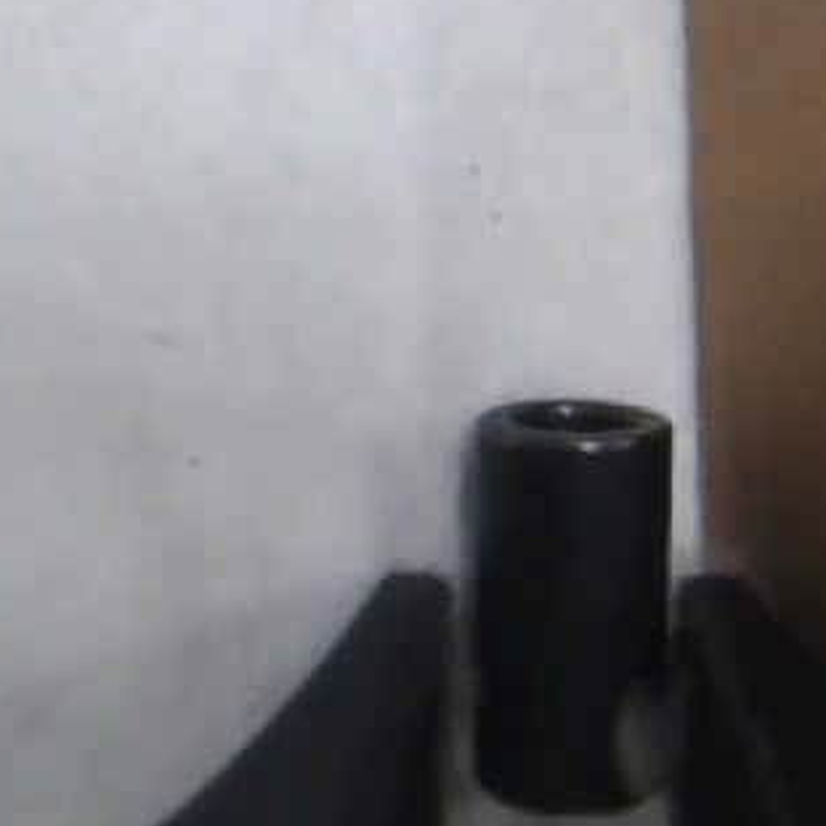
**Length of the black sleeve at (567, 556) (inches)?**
About 1.4 inches

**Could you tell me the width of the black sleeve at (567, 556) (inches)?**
About 0.7 inches

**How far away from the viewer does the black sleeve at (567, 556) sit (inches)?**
About 4.1 inches

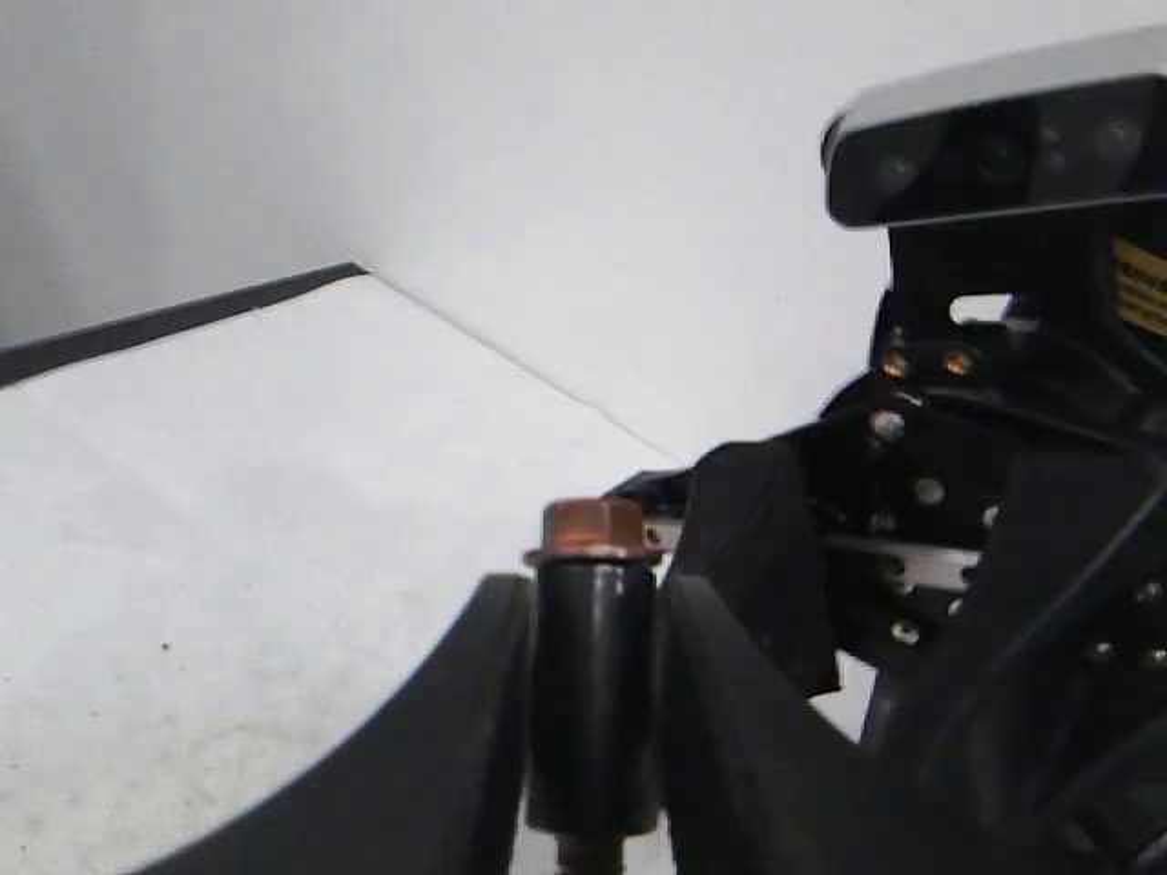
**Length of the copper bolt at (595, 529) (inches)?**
About 0.5 inches

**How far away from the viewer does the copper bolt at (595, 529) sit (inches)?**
About 4.5 inches

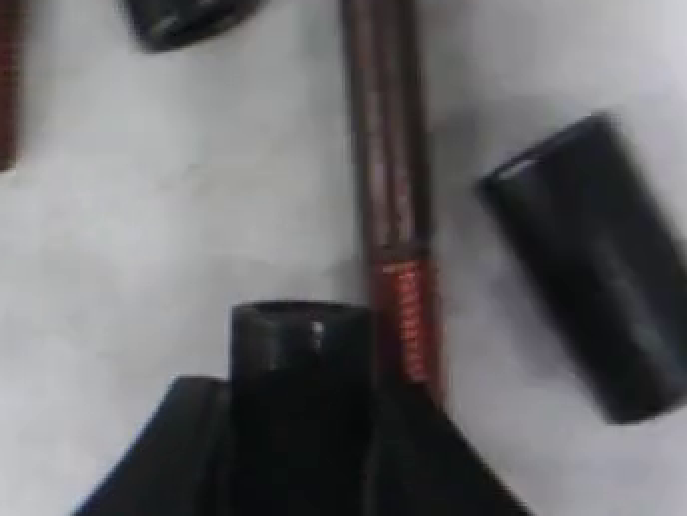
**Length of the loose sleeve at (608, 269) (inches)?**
About 1.4 inches

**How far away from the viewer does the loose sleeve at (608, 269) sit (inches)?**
About 4.6 inches

